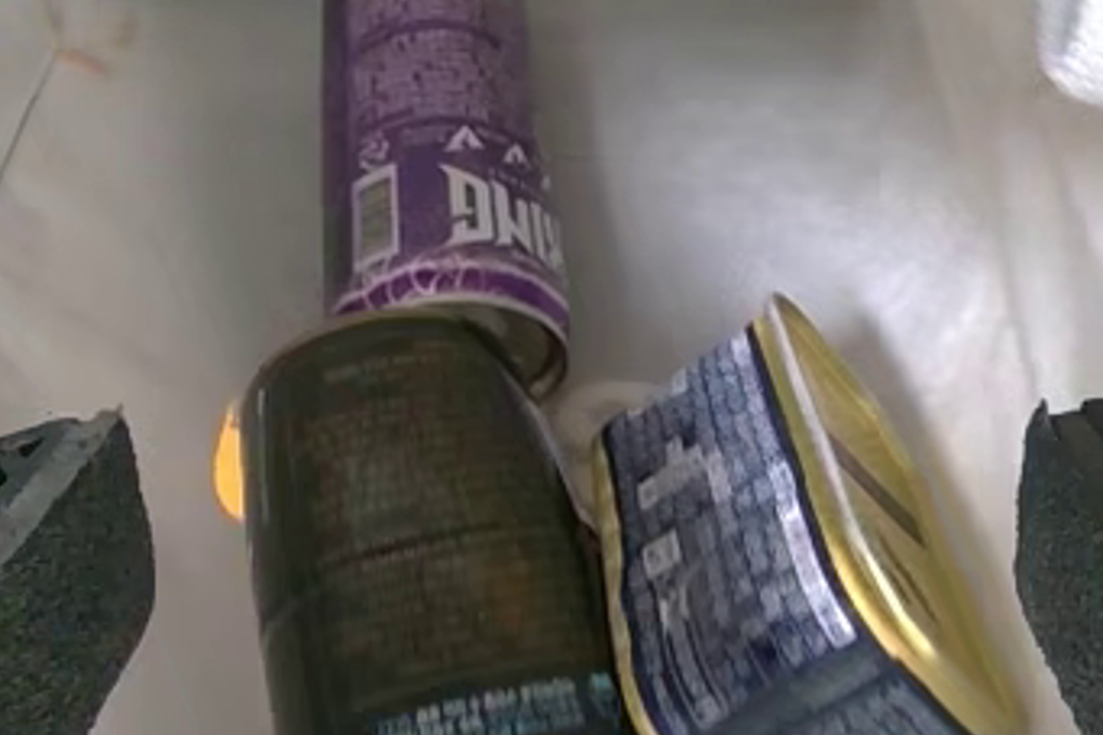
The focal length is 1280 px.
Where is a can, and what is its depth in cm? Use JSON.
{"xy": [444, 124], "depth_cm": 30.4}
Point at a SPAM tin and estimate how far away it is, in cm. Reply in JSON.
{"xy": [758, 574], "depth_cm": 22.2}
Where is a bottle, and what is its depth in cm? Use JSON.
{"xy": [431, 620], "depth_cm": 21.4}
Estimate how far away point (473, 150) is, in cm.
30.1
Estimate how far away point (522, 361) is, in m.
0.279
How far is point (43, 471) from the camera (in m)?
0.102
